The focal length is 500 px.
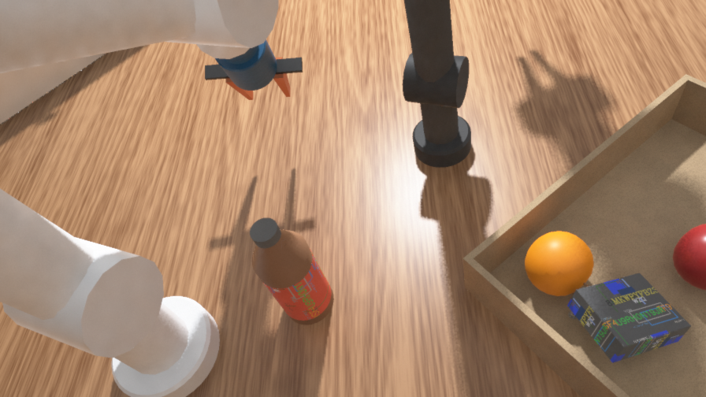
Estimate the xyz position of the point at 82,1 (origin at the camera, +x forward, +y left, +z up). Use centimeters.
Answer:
(36.6, 19.9, 14.4)

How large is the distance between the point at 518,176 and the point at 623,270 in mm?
184

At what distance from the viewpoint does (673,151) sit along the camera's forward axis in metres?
0.674

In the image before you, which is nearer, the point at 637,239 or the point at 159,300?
the point at 159,300

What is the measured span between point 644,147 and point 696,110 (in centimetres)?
7.7

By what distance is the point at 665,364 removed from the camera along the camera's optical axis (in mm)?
525

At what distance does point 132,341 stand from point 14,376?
31.2 centimetres

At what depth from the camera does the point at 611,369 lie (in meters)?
0.533

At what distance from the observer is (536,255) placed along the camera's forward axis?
55.8 cm

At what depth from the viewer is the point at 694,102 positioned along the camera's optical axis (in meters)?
0.661

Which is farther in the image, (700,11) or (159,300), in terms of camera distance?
(700,11)

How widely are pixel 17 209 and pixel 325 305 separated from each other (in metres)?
0.349

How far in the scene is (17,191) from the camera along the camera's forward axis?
91.1cm

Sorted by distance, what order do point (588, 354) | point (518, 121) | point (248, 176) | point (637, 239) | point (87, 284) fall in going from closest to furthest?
point (87, 284) < point (588, 354) < point (637, 239) < point (518, 121) < point (248, 176)

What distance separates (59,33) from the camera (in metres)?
0.361

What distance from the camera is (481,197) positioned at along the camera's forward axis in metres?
0.698

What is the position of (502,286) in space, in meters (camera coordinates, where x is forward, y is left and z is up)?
(0.536, -0.161, -0.095)
